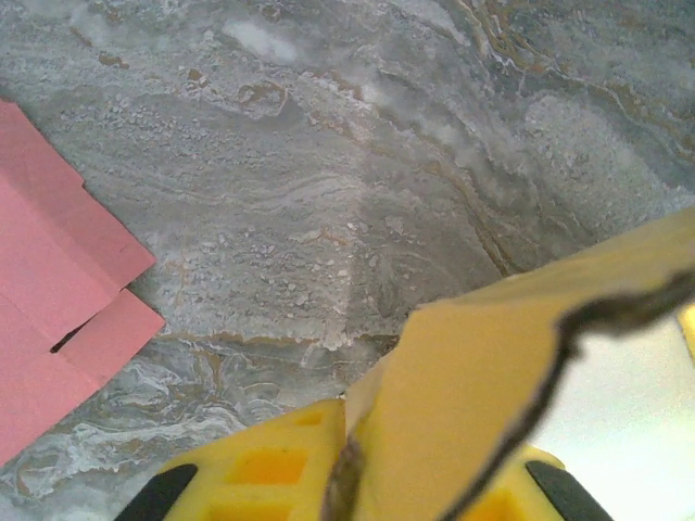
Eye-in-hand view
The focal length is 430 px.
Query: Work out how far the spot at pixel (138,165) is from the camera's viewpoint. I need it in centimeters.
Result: about 18.3 cm
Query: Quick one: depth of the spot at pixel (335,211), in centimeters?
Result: about 20.1 cm
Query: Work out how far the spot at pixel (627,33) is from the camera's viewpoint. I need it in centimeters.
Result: about 23.0 cm
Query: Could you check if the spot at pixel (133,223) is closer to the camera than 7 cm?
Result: no
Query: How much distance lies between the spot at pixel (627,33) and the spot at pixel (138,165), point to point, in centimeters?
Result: about 26.1 cm
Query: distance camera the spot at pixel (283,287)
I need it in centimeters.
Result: about 19.8 cm
